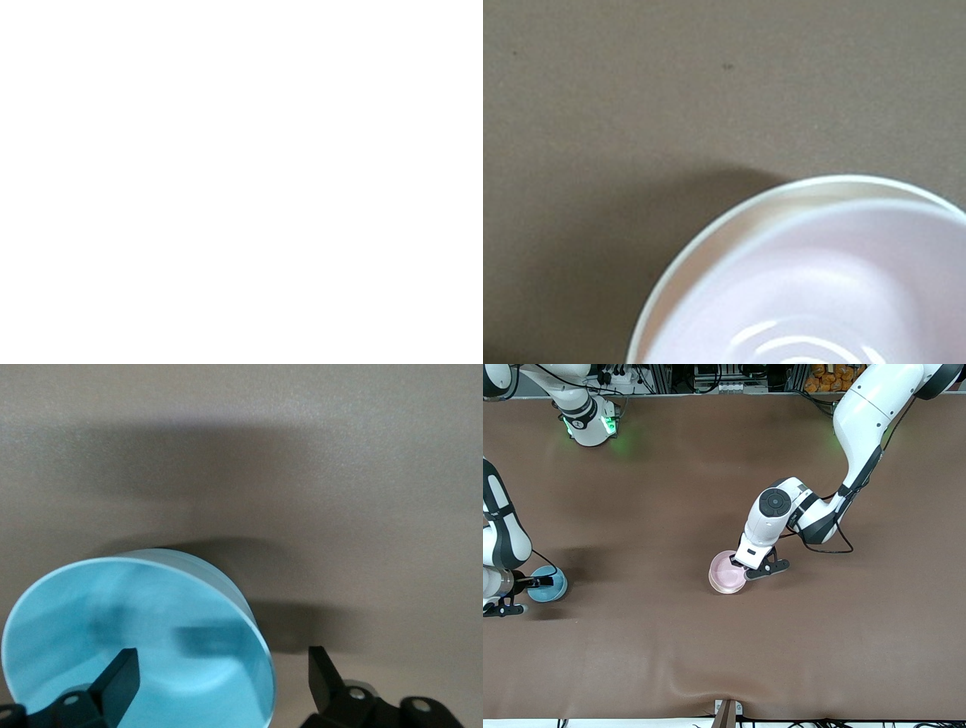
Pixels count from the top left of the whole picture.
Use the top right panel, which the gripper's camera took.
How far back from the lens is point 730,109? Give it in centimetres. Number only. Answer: 21.3
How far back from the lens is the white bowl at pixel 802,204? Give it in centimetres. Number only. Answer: 16.5
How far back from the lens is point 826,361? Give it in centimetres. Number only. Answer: 17.1
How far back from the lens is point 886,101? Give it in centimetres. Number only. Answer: 22.5
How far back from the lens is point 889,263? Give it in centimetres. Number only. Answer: 16.5
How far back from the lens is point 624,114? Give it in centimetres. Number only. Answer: 20.6
